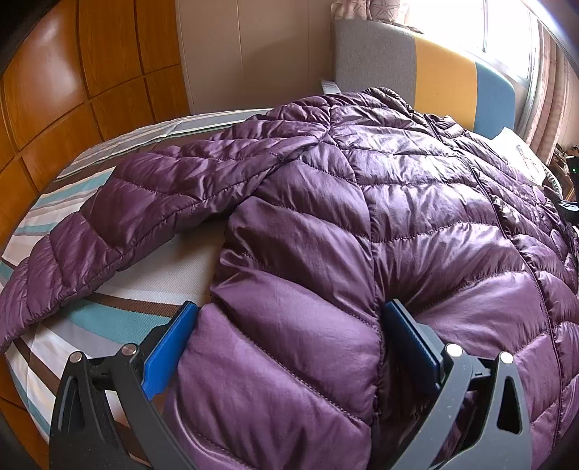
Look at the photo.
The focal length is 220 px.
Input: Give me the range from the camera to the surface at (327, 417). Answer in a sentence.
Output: It's roughly 2.5 in from the lens.
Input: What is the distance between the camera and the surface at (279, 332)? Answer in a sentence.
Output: I'd say 3.4 in.
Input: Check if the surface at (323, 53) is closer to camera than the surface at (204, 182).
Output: Nope
